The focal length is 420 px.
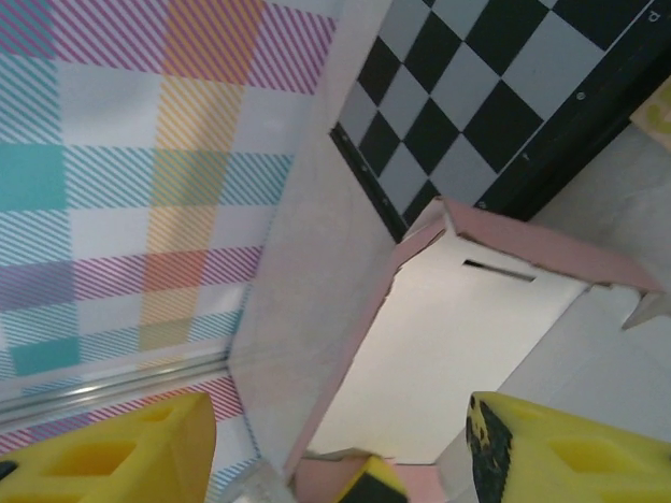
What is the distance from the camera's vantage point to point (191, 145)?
1.595 feet

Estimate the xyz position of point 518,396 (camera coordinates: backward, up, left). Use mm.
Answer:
(-301, -104, -131)

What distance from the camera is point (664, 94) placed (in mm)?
204

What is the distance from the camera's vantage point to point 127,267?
58.4 cm

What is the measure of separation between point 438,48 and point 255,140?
288mm

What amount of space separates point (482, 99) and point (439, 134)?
3.9 centimetres

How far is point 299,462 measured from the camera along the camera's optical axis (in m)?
0.287

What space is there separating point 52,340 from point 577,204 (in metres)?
0.702

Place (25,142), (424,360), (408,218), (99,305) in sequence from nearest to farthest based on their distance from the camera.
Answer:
(424,360) → (408,218) → (25,142) → (99,305)

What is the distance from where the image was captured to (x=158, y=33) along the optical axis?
0.386 m

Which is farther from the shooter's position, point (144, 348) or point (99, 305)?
point (144, 348)

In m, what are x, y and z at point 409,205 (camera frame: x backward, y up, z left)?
(-0.320, 0.034, -0.056)

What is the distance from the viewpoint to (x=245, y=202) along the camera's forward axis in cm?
58.7

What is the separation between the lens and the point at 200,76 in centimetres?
43.2

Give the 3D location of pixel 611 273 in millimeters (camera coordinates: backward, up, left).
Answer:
(-202, -11, -133)

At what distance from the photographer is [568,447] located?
2.77 inches

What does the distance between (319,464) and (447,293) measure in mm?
159

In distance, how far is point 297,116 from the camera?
1.691 feet

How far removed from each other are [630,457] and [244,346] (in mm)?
741

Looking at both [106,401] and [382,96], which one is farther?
[106,401]

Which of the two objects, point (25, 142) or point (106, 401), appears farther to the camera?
point (106, 401)

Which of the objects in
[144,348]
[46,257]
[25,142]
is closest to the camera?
[25,142]

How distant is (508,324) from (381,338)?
0.088m
